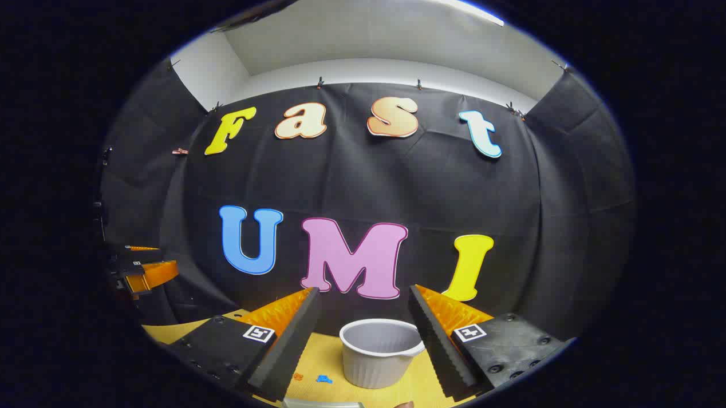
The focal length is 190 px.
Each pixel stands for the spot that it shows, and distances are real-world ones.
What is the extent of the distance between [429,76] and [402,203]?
3.279 feet

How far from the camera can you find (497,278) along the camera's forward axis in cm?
51.8

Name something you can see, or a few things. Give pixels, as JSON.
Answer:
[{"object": "bin", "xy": [379, 353]}]

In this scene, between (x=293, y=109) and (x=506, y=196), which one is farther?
(x=293, y=109)

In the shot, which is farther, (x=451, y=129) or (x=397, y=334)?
(x=451, y=129)

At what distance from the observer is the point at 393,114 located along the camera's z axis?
0.721 m

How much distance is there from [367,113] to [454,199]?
1.833 feet

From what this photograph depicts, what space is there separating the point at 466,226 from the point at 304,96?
1.014 m

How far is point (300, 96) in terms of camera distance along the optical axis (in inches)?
30.60

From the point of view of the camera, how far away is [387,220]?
61.7cm

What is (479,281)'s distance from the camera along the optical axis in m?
0.528

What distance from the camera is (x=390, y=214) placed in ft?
2.033

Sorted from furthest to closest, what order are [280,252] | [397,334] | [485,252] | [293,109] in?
[293,109], [280,252], [485,252], [397,334]

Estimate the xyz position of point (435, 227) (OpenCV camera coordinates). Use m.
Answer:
(0.250, 0.091, 0.591)

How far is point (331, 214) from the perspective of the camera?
0.653m

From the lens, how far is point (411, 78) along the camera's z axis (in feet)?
2.846

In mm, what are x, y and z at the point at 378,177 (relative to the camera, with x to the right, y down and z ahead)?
(57, -111, 656)

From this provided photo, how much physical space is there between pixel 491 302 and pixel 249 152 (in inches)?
50.19
